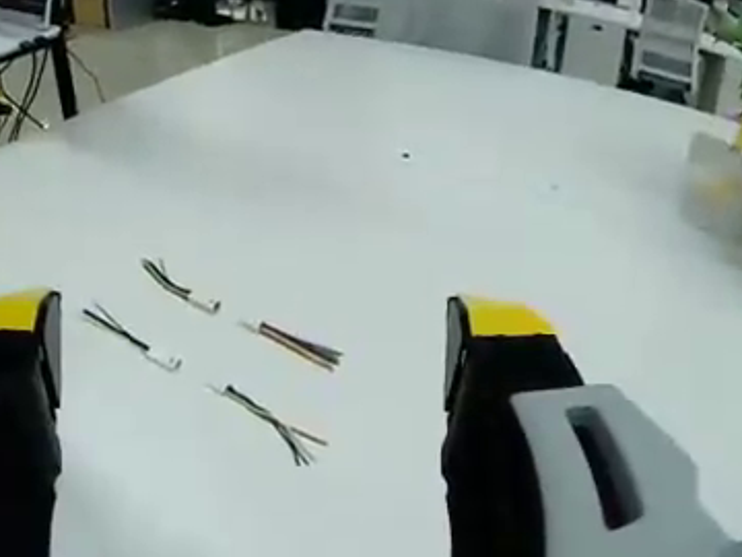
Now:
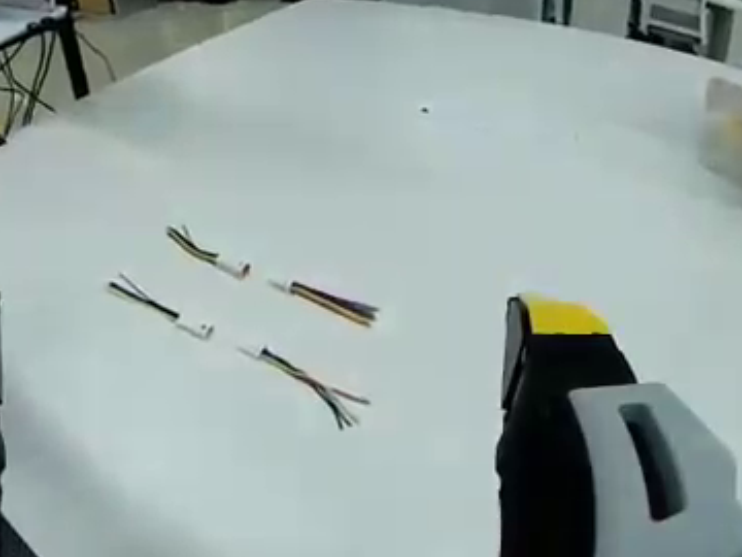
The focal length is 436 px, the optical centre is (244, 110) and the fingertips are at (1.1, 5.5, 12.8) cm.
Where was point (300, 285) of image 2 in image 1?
[268, 326]
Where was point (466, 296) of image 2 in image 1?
[429, 343]
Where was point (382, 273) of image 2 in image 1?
[348, 318]
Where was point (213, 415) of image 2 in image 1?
[176, 446]
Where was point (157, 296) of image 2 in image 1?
[129, 326]
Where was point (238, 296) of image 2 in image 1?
[207, 332]
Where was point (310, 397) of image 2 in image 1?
[270, 435]
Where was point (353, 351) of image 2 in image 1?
[315, 393]
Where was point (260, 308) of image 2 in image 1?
[228, 346]
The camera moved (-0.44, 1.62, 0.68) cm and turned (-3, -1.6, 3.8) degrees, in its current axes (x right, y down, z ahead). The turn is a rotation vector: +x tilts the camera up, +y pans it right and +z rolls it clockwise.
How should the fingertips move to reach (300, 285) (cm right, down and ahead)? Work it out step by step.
In image 1: (268, 326)
Lens distortion: too large to triangulate
Depth by eye ≈ 30.2 cm
Right of the camera ≈ 4.1 cm
Down from the camera ≈ 13.0 cm
Offset = (right, down, depth) - fingertips = (4.1, 13.0, 30.2) - (1.1, 5.5, 12.8) = (3.0, 7.5, 17.4) cm
Between the fingers? no
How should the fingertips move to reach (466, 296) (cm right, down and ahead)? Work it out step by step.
In image 1: (429, 343)
Lens distortion: too large to triangulate
Depth by eye ≈ 26.6 cm
Right of the camera ≈ 16.2 cm
Down from the camera ≈ 13.5 cm
Offset = (right, down, depth) - fingertips = (16.2, 13.5, 26.6) - (1.1, 5.5, 12.8) = (15.1, 8.0, 13.8) cm
Between the fingers? no
